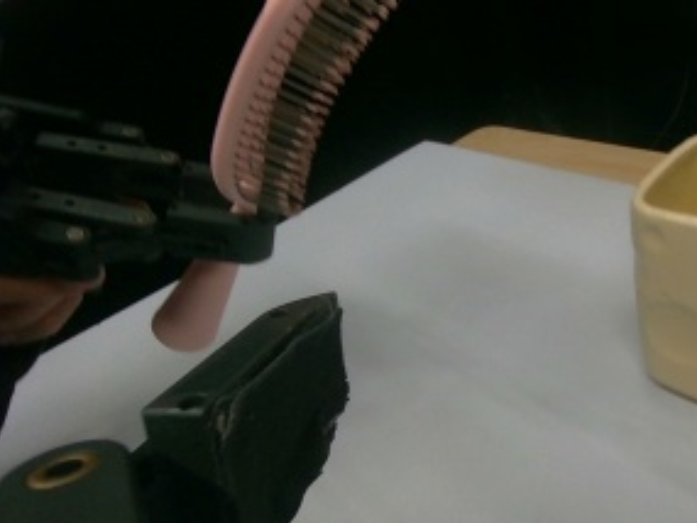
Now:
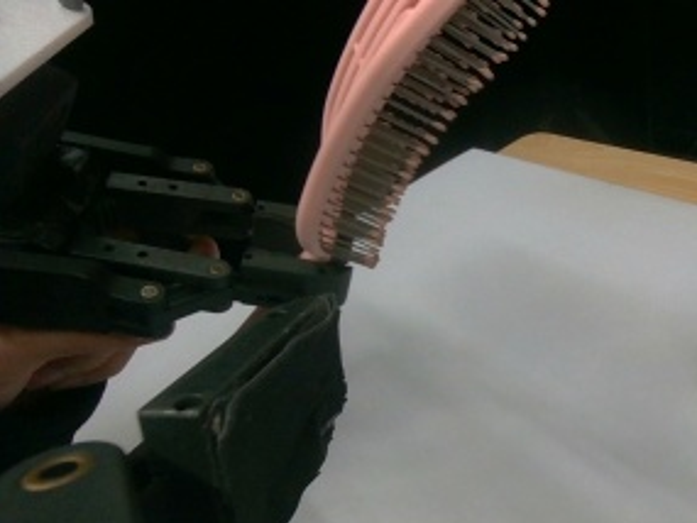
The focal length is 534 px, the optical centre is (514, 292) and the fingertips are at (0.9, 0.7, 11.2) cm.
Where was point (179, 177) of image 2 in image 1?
[108, 139]
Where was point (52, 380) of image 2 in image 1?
out of view
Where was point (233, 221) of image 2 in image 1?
[164, 182]
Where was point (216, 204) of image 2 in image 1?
[145, 164]
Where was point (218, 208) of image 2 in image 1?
[147, 168]
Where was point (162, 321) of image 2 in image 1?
[89, 264]
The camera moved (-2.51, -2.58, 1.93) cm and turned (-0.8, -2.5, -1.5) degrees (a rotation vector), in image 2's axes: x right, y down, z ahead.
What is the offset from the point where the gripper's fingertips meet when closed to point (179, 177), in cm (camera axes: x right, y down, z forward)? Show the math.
Same point in image 1: (108, 139)
Lens distortion: small
Corrected for the turn = (108, 139) rotated by (0.8, 2.5, 1.5) degrees = (146, 126)
Shift in y = 126 - 177 = -51 px
Pixels from centre = 126 - 292 = -166 px
Depth = (focal length * move down - pixels from centre * move ahead) / shift = (534 * (-2.58) - (-166) * 1.93) / (-51) = (-1377.72 - (-320.38)) / (-51) = -1057.34 / (-51) = 20.7 cm
Right of the camera ~ -13.1 cm
Down from the camera ~ -4.5 cm
From the fingertips = (right, down, depth) - fingertips = (-13.1, -4.5, 20.7) - (0.9, 0.7, 11.2) = (-14.0, -5.2, 9.5) cm
Between the fingers? no
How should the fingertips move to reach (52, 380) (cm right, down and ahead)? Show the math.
Same point in image 1: out of view, so can't triangulate
Depth by eye ~ 20.2 cm
Right of the camera ~ -17.7 cm
Down from the camera ~ 3.4 cm
From the fingertips = (right, down, depth) - fingertips = (-17.7, 3.4, 20.2) - (0.9, 0.7, 11.2) = (-18.6, 2.7, 9.0) cm
Between the fingers? no
